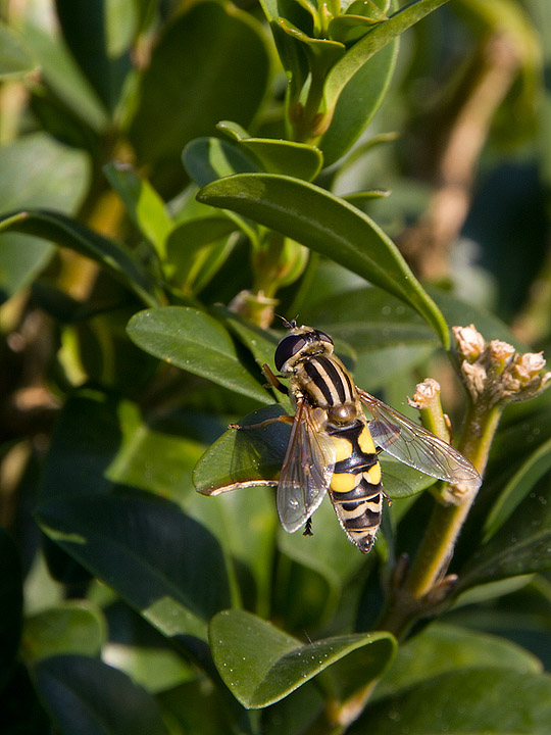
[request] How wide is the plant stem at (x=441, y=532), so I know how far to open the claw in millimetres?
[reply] 2
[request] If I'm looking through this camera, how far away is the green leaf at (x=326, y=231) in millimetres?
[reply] 74
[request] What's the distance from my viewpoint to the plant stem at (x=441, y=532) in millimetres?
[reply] 79
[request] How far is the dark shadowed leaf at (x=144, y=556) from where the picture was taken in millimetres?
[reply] 86
